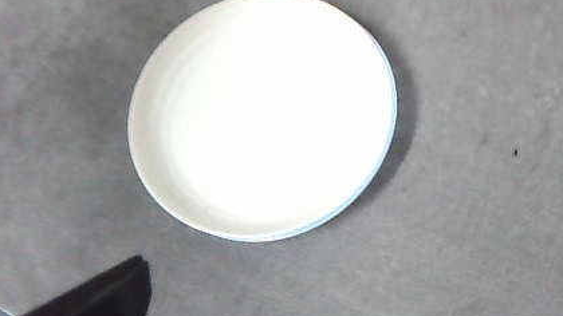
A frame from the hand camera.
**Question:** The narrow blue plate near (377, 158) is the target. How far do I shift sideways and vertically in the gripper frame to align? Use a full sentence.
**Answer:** To center the narrow blue plate near (377, 158) on the tool axis, the gripper moves 4 millimetres to the right and 108 millimetres down.

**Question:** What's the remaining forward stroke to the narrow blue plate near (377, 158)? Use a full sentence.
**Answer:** Moving straight along its axis, the tool tip reaches the level of the narrow blue plate near (377, 158) after 300 millimetres.

